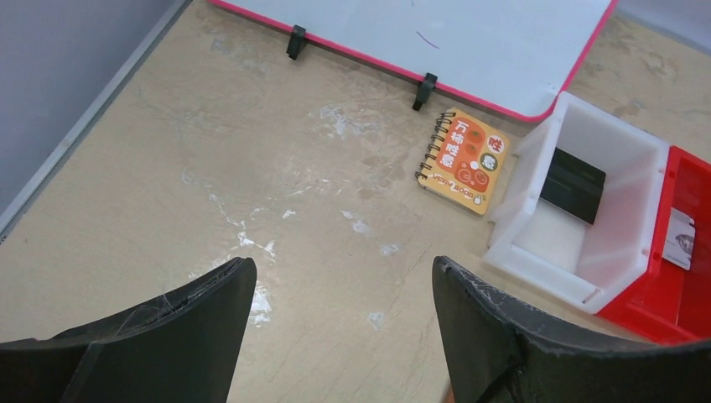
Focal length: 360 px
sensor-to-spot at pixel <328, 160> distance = 383 mm
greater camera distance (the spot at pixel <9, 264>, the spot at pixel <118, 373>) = The spot at pixel <9, 264>
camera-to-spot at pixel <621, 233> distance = 344 mm
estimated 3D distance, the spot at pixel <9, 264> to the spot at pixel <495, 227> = 450 mm
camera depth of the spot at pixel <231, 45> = 409 mm
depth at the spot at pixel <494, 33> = 362 mm
